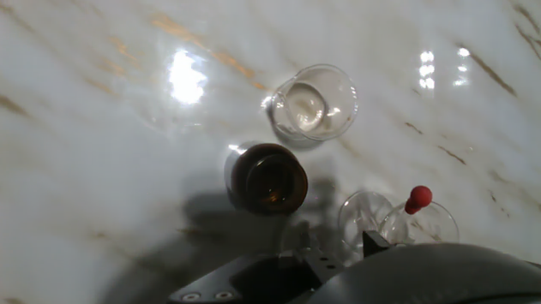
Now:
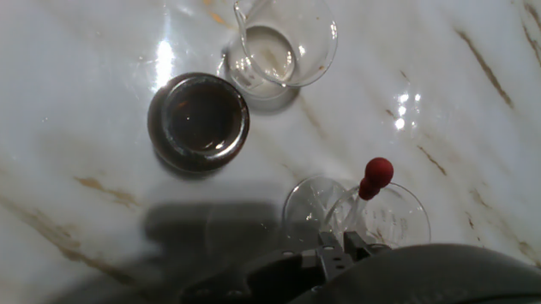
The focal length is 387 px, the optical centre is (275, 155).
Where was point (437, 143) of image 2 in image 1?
[454, 140]
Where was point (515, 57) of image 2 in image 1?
[511, 52]
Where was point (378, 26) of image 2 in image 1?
[387, 57]
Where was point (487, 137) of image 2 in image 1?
[497, 125]
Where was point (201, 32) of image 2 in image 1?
[249, 98]
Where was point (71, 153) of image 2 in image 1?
[175, 211]
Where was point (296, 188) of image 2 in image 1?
[346, 203]
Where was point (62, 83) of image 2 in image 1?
[158, 162]
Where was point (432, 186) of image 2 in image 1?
[456, 176]
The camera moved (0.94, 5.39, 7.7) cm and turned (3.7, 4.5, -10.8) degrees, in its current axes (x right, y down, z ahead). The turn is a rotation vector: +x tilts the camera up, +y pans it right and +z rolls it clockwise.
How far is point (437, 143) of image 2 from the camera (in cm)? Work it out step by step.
In image 1: (454, 140)
Lens distortion: small
Without the rotation = (454, 140) rotated by (-3.7, -4.5, 10.8) degrees = (416, 195)
Shift in y = 195 - 143 = 52 px
Pixels from centre = 195 - 155 = 40 px
Depth = (focal length · move down - pixels from centre · move ahead) / shift = (387 · 5.39 - 40 · 7.7) / 52 = (2085.93 - 308) / 52 = 1777.93 / 52 = 34.2 cm
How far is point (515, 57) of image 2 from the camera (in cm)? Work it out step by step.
In image 1: (511, 52)
Lens distortion: small
Without the rotation = (511, 52) rotated by (-3.7, -4.5, 10.8) degrees = (481, 123)
Shift in y = 123 - 57 = 66 px
Pixels from centre = 123 - 155 = -32 px
Depth = (focal length · move down - pixels from centre · move ahead) / shift = (387 · 5.39 - (-32) · 7.7) / 66 = (2085.93 - (-246.4)) / 66 = 2332.33 / 66 = 35.3 cm
